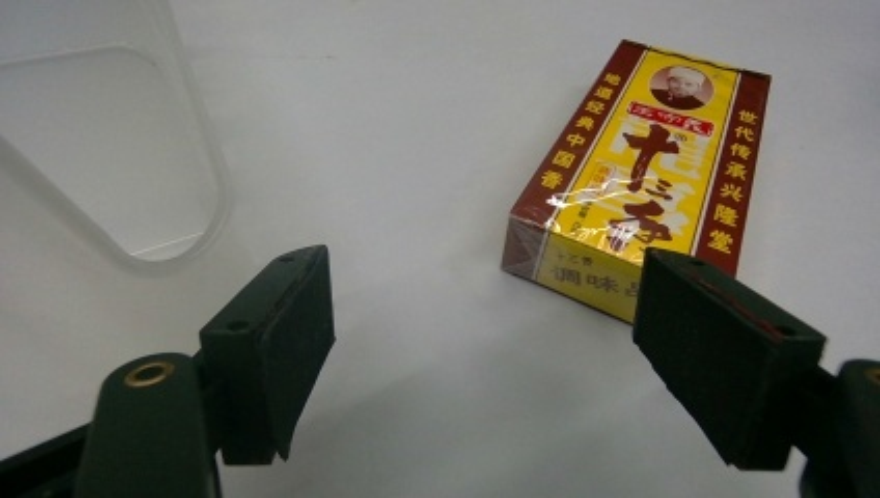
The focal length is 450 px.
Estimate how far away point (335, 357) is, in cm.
12.4
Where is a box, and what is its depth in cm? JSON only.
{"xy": [640, 183], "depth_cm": 13.3}
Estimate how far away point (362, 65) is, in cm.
22.0
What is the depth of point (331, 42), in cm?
23.4
